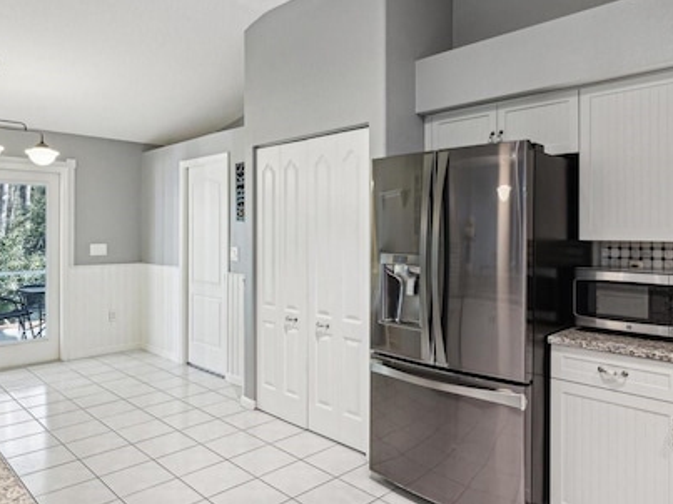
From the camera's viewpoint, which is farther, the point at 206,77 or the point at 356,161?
the point at 206,77

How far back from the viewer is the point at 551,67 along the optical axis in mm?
2579

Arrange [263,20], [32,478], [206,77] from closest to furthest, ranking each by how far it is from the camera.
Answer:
[32,478]
[263,20]
[206,77]

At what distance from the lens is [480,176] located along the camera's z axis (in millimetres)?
2405

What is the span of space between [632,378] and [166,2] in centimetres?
367

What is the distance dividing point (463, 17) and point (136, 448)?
3538 millimetres

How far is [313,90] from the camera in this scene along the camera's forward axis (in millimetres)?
3495

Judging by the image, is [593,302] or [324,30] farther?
[324,30]

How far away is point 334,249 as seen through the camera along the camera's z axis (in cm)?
340

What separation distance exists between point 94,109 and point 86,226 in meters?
1.41

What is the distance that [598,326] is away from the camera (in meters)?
2.50

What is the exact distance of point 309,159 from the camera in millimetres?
3576

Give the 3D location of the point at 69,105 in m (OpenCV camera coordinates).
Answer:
(-2.56, -1.41, 5.15)

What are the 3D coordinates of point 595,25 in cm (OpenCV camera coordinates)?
(123, -107, 243)

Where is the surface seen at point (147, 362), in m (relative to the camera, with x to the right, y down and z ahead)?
(-1.99, 1.17, 5.82)

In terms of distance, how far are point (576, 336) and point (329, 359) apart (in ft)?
5.20

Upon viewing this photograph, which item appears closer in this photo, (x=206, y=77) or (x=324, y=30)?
(x=324, y=30)

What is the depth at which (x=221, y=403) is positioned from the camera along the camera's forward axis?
4.41m

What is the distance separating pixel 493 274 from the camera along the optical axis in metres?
2.38

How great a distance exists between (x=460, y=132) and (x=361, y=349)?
143 centimetres

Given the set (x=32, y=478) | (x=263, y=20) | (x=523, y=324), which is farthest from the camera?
(x=263, y=20)

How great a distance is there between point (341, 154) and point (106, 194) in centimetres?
387

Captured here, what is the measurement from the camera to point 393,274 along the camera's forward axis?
2.83m
